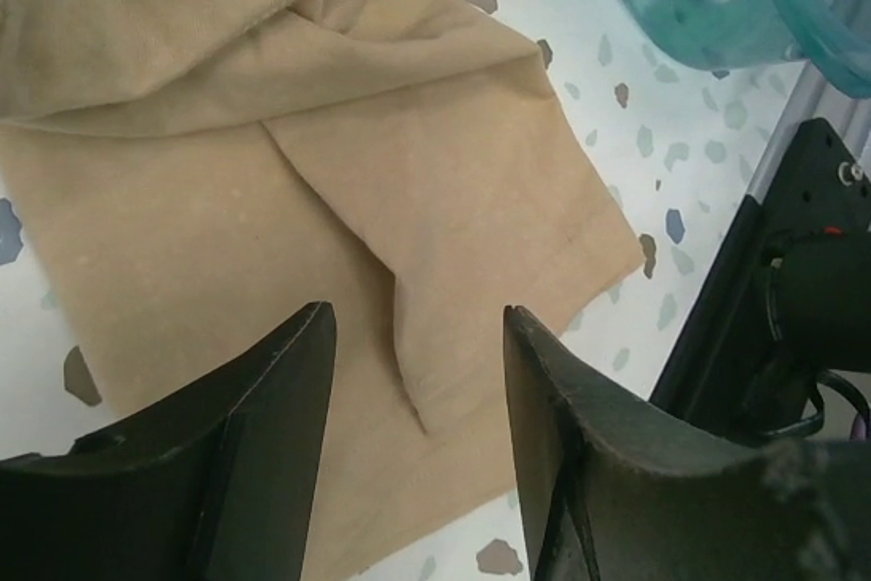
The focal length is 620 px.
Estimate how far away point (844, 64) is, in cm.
21.2
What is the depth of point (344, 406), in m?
0.196
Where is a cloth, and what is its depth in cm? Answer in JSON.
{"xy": [247, 126], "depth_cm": 18.8}
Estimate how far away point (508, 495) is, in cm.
22.3
